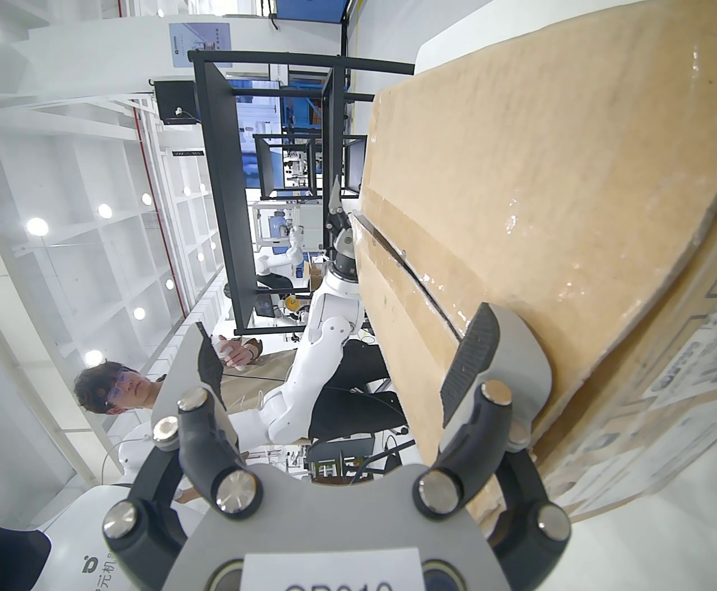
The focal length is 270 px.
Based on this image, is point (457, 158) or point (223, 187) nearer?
point (457, 158)

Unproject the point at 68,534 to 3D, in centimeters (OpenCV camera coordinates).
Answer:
(-38.9, 33.7, 35.0)

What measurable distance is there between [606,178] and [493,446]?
72 millimetres

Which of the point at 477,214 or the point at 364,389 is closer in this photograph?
the point at 477,214

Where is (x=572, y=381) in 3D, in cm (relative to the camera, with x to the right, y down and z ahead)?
(6.4, 2.4, 7.2)

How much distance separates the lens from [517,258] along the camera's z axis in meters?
0.091

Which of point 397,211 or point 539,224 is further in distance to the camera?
point 397,211

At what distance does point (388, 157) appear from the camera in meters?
0.218

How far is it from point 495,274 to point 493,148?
0.164 ft

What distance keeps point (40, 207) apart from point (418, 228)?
5.355m

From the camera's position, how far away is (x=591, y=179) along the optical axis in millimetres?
66

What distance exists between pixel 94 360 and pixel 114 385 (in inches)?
175.10

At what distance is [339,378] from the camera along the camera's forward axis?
1.080 m

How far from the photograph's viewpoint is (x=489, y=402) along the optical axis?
6.8 centimetres

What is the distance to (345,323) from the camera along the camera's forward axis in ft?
1.632

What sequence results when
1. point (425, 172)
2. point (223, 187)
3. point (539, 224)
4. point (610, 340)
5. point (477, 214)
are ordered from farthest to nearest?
1. point (223, 187)
2. point (425, 172)
3. point (477, 214)
4. point (539, 224)
5. point (610, 340)

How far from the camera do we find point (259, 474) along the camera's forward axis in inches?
2.37

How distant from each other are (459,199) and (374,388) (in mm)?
1175

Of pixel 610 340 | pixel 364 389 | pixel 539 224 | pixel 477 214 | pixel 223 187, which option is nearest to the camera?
pixel 610 340

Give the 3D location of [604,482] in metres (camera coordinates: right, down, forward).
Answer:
(0.120, 0.084, 0.112)

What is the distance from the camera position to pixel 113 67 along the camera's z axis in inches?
106.08

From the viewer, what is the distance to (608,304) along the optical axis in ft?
0.204

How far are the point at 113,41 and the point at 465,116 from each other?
4439 mm
